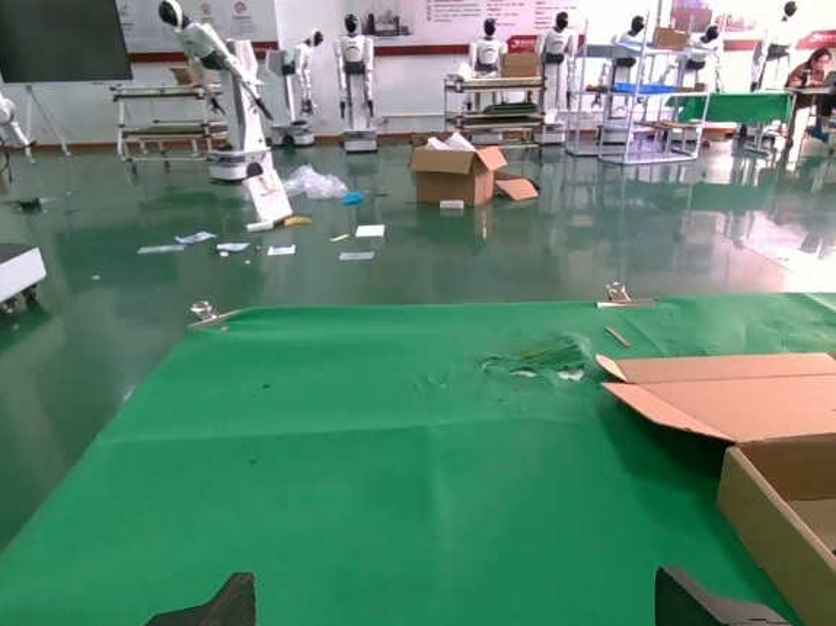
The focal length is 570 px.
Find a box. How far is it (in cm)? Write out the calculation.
Pixel: (519, 64)
Endpoints: (503, 65), (539, 65)
Size in the image = 539 − 503 = 36 px
Real size ≈ 31.3 cm
Depth = focal length × real size ÷ size in the image = 570 × 31.3 ÷ 36 = 495.6 cm
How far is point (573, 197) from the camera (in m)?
4.221
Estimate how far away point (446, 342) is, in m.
0.699
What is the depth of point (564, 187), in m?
4.448
